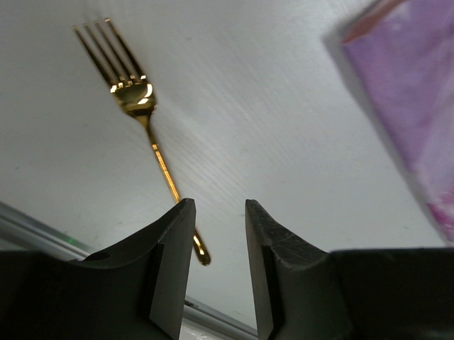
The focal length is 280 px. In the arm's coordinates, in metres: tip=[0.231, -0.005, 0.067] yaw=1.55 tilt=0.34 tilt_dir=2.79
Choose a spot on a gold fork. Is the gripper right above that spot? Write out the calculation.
Gold fork: pixel (131, 88)
Going straight down, the gripper lands at: (211, 155)
Error right in the image: about -0.045 m
Error up in the image: about 0.050 m
Image right, in the arm's axes = (cos(yaw), sin(yaw)) = (cos(1.55), sin(1.55)) = (0.021, 1.000)
Image up, in the arm's axes = (-sin(yaw), cos(yaw)) = (-1.000, 0.021)
Move = error right * image right + error up * image up = -0.045 * (0.021, 1.000) + 0.050 * (-1.000, 0.021) = (-0.051, -0.044) m
Goal = tip + move = (0.231, -0.005) + (-0.051, -0.044) = (0.180, -0.049) m
Distance to move = sqrt((-0.051)^2 + (-0.044)^2) = 0.067 m
Lined up (within 0.02 m)? 0.067 >= 0.02, so no
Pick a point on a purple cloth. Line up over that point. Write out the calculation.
Purple cloth: pixel (399, 47)
Going straight down, the gripper lands at: (211, 155)
Error right in the image: about 0.108 m
Error up in the image: about 0.070 m
Image right, in the arm's axes = (cos(yaw), sin(yaw)) = (cos(1.55), sin(1.55)) = (0.021, 1.000)
Image up, in the arm's axes = (-sin(yaw), cos(yaw)) = (-1.000, 0.021)
Move = error right * image right + error up * image up = 0.108 * (0.021, 1.000) + 0.070 * (-1.000, 0.021) = (-0.068, 0.109) m
Goal = tip + move = (0.231, -0.005) + (-0.068, 0.109) = (0.163, 0.104) m
Distance to move = sqrt((-0.068)^2 + 0.109^2) = 0.128 m
Lined up to begin with (within 0.02 m)? 0.128 >= 0.02, so no
